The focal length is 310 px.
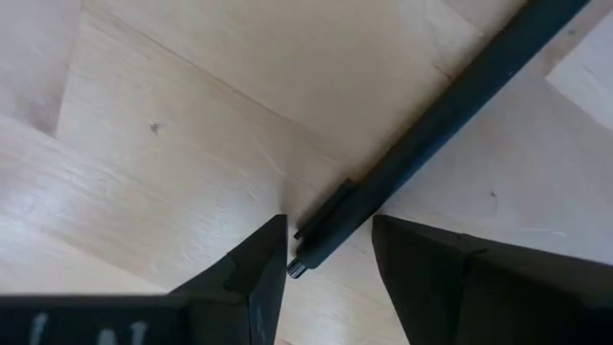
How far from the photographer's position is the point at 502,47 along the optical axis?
0.242 feet

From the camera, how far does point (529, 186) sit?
91 mm

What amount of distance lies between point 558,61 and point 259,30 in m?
0.073

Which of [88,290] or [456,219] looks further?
[88,290]

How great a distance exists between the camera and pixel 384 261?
99 millimetres

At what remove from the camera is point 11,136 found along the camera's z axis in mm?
98

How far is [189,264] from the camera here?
119 millimetres

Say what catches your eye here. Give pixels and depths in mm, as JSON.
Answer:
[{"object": "black pen", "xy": [431, 126], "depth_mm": 84}]

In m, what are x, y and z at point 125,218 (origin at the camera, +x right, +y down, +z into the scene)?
(-0.065, 0.017, 0.111)

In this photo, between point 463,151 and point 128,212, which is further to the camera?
point 128,212

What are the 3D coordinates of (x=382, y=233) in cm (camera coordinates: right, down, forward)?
(2.4, 2.0, 9.8)

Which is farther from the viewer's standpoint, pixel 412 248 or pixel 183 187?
pixel 183 187

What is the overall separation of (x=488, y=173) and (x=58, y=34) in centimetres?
12.5

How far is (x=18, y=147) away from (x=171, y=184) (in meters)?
0.051

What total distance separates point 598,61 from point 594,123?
16 mm

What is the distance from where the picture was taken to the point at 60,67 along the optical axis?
86mm

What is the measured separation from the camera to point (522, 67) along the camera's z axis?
76 mm

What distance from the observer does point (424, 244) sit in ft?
0.250
